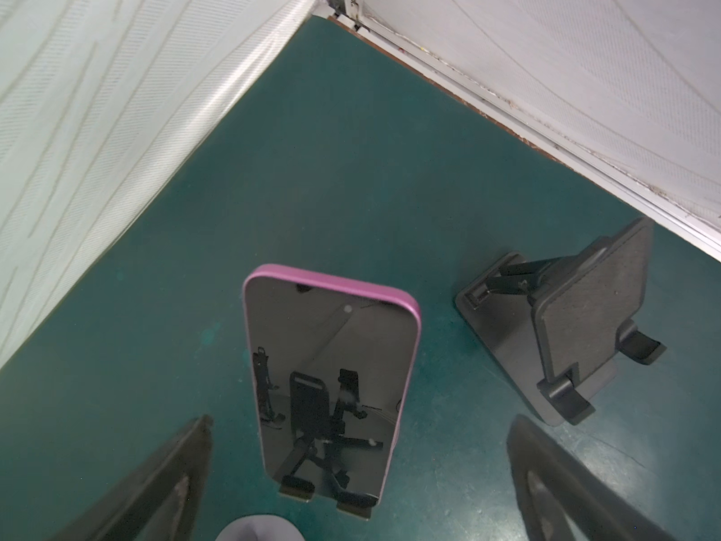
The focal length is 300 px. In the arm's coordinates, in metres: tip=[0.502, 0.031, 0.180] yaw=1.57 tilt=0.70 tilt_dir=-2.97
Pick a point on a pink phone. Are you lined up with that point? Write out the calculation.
Pink phone: pixel (328, 374)
Where the gripper would land if lowered vertically: (369, 405)
Gap right in the image ≈ -0.017 m
Gap up in the image ≈ 0.012 m
Image right, in the arm's axes = (cos(yaw), sin(yaw)) = (cos(1.57), sin(1.57)) = (0.001, 1.000)
Image up, in the arm's axes = (-sin(yaw), cos(yaw)) = (-1.000, 0.001)
Move = gap right · image right + gap up · image up = -0.017 · (0.001, 1.000) + 0.012 · (-1.000, 0.001) = (-0.012, -0.017) m
New position = tip + move = (0.502, 0.031) + (-0.012, -0.017) = (0.490, 0.014) m
Distance to move = √((-0.012)² + (-0.017)²) = 0.021 m
Lined up (within 0.02 m)? 0.021 ≥ 0.02, so no
